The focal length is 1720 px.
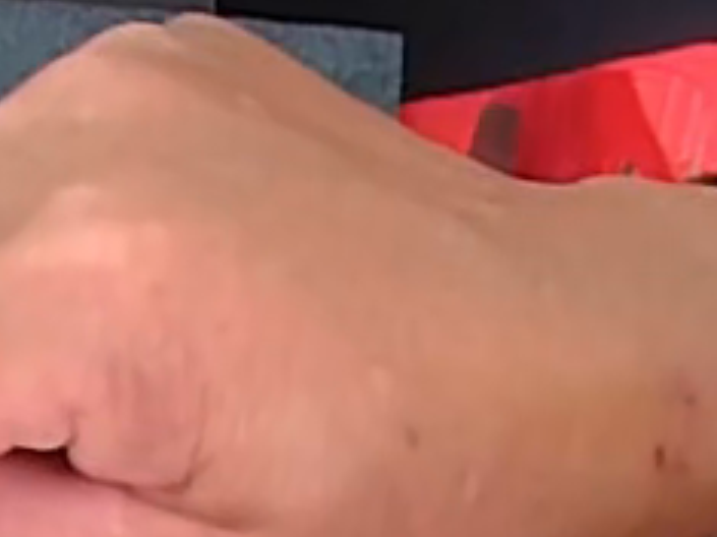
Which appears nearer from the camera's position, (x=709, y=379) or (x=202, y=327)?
(x=202, y=327)

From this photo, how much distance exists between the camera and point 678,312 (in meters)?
0.222

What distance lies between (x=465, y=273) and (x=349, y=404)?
2.6cm

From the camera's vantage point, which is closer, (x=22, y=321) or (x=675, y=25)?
(x=22, y=321)

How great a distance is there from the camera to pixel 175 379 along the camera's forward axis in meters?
0.184

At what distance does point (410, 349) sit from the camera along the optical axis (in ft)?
0.641

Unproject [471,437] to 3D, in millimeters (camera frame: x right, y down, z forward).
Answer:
(13, 19, 197)

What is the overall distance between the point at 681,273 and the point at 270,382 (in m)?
0.068

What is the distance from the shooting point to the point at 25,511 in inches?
7.87

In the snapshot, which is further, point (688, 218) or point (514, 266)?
point (688, 218)

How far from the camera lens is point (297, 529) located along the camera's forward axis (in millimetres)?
192

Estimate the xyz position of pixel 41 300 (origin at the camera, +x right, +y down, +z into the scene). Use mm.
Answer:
(-33, 3, 179)

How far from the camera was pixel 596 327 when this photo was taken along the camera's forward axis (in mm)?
212

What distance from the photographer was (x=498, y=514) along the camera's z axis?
20.2cm

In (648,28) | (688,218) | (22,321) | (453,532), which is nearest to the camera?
(22,321)

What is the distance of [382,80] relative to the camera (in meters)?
0.421

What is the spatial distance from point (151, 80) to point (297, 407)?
4.3 centimetres

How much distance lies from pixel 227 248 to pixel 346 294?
0.016 m

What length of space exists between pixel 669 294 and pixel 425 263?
3.8 centimetres

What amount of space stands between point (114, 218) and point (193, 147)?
0.019 metres

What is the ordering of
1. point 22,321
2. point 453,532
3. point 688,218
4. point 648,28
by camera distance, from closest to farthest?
1. point 22,321
2. point 453,532
3. point 688,218
4. point 648,28

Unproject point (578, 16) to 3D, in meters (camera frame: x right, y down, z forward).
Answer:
(0.121, -0.139, 0.943)

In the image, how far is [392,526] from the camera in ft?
0.641
